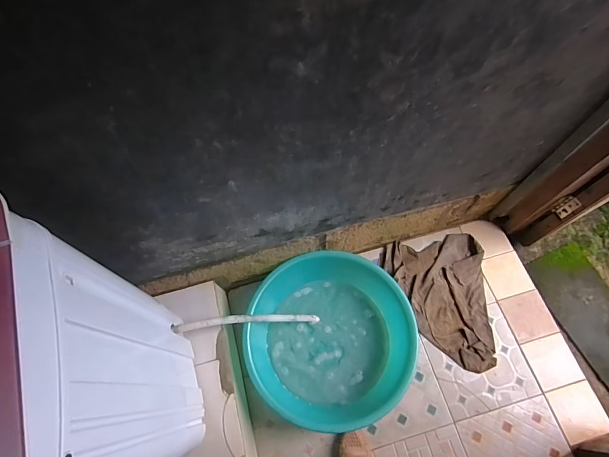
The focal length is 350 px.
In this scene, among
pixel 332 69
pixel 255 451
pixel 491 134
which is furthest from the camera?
pixel 255 451

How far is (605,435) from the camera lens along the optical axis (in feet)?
3.448

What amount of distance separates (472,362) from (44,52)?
1305 millimetres

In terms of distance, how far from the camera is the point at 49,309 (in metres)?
0.431

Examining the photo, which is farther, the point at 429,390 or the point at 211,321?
the point at 429,390

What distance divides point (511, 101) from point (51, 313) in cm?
86.9

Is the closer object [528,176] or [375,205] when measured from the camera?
[375,205]

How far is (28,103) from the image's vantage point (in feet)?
1.412

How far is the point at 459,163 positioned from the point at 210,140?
0.646 meters

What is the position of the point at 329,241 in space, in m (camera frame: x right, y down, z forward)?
(0.081, 0.043, 1.144)

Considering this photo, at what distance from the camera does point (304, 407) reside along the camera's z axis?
1051 mm

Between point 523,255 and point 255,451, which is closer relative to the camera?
point 255,451

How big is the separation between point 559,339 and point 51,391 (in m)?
1.389

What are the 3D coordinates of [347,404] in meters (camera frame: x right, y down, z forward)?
(0.132, 0.538, 1.077)

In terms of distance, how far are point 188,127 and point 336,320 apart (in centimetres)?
87.4

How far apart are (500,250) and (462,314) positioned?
313 mm

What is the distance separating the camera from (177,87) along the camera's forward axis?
1.519 feet

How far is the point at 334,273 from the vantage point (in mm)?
1256

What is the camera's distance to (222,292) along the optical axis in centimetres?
118.7

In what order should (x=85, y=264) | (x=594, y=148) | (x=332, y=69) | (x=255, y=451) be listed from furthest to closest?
(x=255, y=451) → (x=594, y=148) → (x=85, y=264) → (x=332, y=69)

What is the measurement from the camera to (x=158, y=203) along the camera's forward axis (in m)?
0.687

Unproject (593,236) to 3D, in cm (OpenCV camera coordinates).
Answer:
(122.0, 3.4, 148.9)

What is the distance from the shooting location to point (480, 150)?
2.872ft
